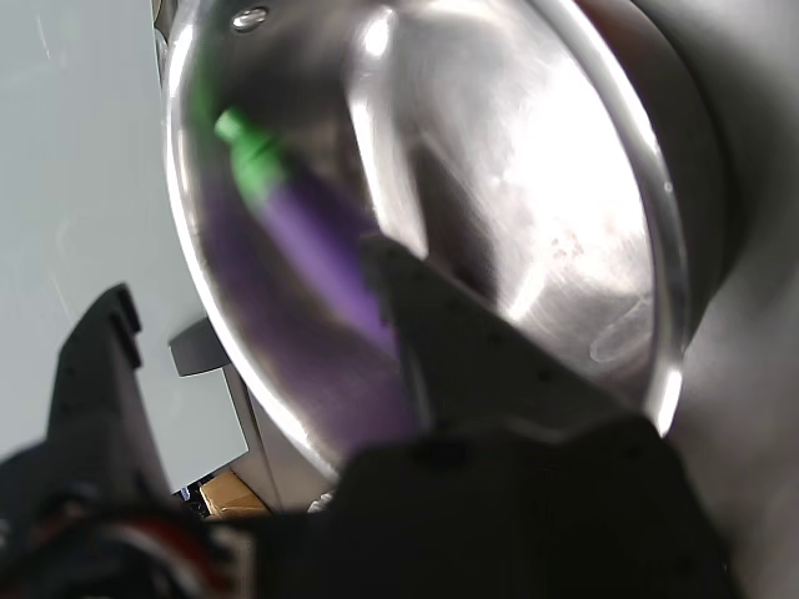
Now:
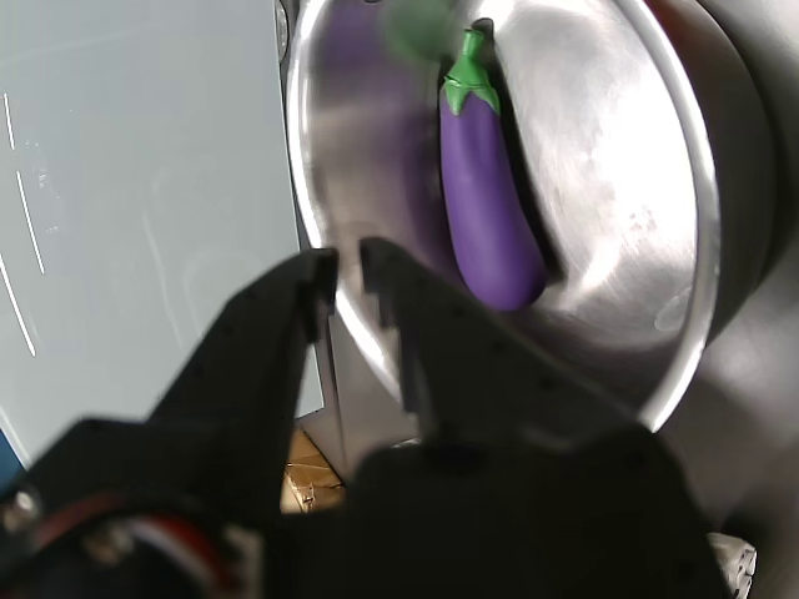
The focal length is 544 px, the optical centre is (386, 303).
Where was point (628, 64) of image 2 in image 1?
[541, 72]
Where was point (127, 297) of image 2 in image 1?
[38, 363]
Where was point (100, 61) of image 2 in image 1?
out of view
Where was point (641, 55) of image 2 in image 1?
[555, 60]
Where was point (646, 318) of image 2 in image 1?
[579, 349]
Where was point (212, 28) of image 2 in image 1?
[94, 69]
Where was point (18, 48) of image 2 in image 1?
out of view
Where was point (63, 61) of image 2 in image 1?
out of view
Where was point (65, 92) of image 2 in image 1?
out of view
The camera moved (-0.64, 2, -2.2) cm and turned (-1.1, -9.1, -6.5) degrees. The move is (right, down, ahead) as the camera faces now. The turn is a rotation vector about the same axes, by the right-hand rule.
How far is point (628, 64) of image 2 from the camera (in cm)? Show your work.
Match in image 1: (541, 72)
Lens distortion: too large to triangulate
Estimated depth ≈ 19.2 cm
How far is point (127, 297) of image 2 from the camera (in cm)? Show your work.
Match in image 1: (38, 363)
Lens distortion: too large to triangulate
Estimated depth ≈ 47.4 cm
